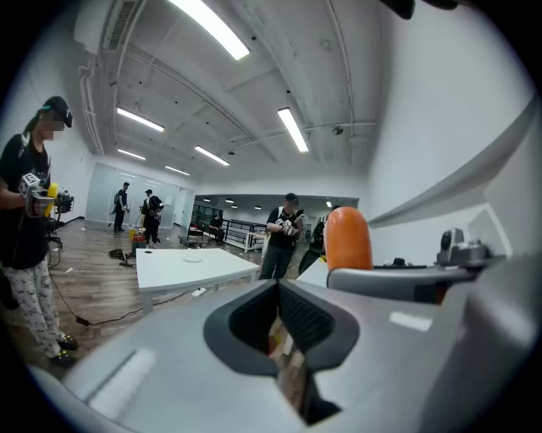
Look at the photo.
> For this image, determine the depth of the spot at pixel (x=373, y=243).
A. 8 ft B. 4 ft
A. 8 ft
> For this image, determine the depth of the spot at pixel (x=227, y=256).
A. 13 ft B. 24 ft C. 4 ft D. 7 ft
C. 4 ft
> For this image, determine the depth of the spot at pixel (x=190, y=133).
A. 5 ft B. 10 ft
B. 10 ft
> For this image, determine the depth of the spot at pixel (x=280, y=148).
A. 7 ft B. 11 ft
B. 11 ft
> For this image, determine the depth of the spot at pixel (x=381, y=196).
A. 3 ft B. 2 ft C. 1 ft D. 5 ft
D. 5 ft
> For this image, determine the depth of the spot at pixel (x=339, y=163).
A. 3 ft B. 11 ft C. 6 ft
B. 11 ft
